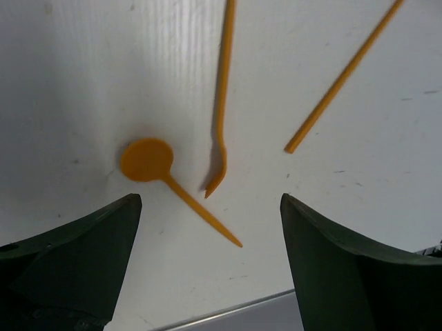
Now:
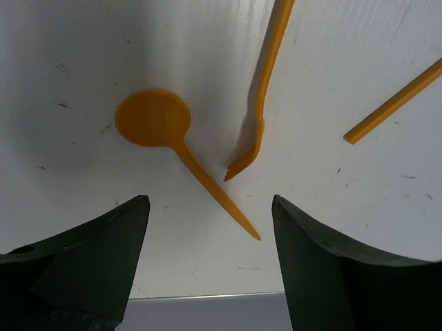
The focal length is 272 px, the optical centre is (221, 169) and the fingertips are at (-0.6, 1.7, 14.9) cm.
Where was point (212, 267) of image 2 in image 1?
[207, 282]
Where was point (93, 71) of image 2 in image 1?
[99, 132]
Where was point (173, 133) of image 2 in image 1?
[161, 168]
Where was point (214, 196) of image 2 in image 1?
[199, 213]
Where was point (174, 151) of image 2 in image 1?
[164, 181]
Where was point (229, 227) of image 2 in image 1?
[214, 239]
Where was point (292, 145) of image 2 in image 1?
[249, 162]
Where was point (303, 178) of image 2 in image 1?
[263, 187]
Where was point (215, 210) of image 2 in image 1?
[200, 226]
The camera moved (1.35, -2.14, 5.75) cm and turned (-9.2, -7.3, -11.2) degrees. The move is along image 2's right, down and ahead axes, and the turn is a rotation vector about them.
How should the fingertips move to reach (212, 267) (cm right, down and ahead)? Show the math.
Match in image 1: (207, 282)
Lens distortion: small
Corrected for the turn = (207, 282) rotated by (9.2, 7.3, 11.2) degrees = (225, 232)
Parallax in y = 232 - 267 = -35 px
Pixels from centre = 232 - 169 = 63 px
Depth = (focal length · move down - pixels from centre · move ahead) / parallax = (272 · (-2.14) - 63 · 5.75) / (-35) = (-582.08 - 362.25) / (-35) = -944.33 / (-35) = 27.0 cm
Right of the camera ≈ -0.9 cm
Down from the camera ≈ 9.9 cm
Offset = (right, down, depth) - fingertips = (-0.9, 9.9, 27.0) - (-0.6, 1.7, 14.9) = (-0.3, 8.2, 12.1) cm
Is that point where the fingertips would close? no
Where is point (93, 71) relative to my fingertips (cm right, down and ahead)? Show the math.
Match in image 1: (99, 132)
Lens distortion: small
Corrected for the turn = (99, 132) rotated by (9.2, 7.3, 11.2) degrees = (148, 69)
Parallax in x = 148 - 93 = 55 px
Pixels from centre = 148 - 221 = -73 px
Depth = (focal length · move right - pixels from centre · move ahead) / parallax = (272 · 1.35 - (-73) · 5.75) / 55 = (367.2 - (-419.75)) / 55 = 786.95 / 55 = 14.3 cm
Right of the camera = (x - centre x) · depth / focal length = (93 - 221) · 14.3 / 272 = -6.7 cm
Down from the camera = (y - centre y) · depth / focal length = (71 - 169) · 14.3 / 272 = -5.2 cm
Offset = (right, down, depth) - fingertips = (-6.7, -5.2, 14.3) - (-0.6, 1.7, 14.9) = (-6.1, -6.9, -0.6) cm
Is that point where the fingertips would close? no
